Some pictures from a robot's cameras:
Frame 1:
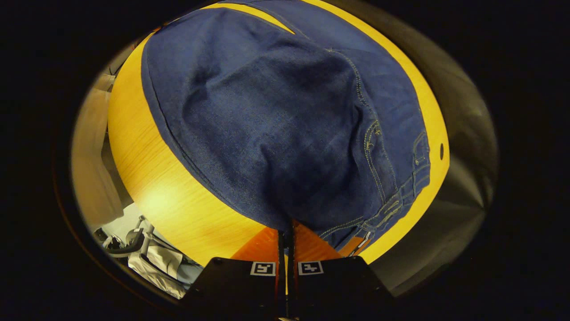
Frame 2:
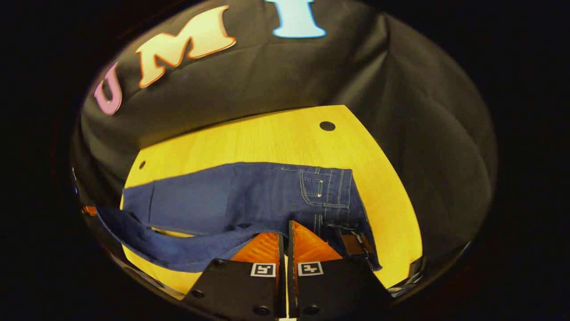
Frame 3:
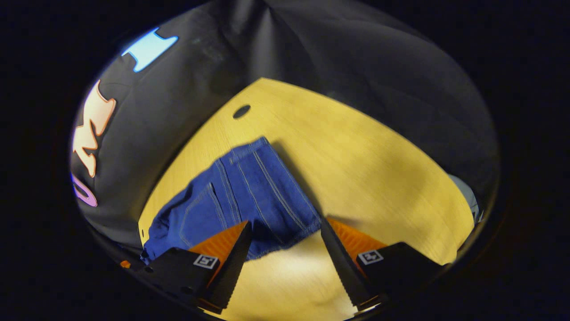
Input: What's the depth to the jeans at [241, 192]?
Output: 17.1 centimetres.
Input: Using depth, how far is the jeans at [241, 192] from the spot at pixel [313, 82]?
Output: 63.9 centimetres.
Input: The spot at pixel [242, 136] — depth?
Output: 27.3 centimetres.
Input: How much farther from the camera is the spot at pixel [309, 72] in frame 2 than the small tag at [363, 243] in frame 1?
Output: 20.3 centimetres.
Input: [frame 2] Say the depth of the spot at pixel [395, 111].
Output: 51.3 centimetres.
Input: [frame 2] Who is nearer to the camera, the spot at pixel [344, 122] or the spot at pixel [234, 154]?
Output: The spot at pixel [234, 154].
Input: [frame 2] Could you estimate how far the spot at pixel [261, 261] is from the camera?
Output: 6.8 centimetres.
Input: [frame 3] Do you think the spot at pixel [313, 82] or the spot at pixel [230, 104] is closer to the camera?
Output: The spot at pixel [230, 104].
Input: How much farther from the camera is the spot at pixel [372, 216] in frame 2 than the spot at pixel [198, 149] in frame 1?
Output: 13.9 centimetres.
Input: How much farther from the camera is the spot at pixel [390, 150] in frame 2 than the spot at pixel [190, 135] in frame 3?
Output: 26.0 centimetres.
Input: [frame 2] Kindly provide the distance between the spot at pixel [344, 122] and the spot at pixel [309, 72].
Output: 22.1 centimetres.
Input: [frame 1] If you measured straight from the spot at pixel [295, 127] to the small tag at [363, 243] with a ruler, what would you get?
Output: 19.9 centimetres.
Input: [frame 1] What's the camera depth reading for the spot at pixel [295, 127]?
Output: 10.9 centimetres.
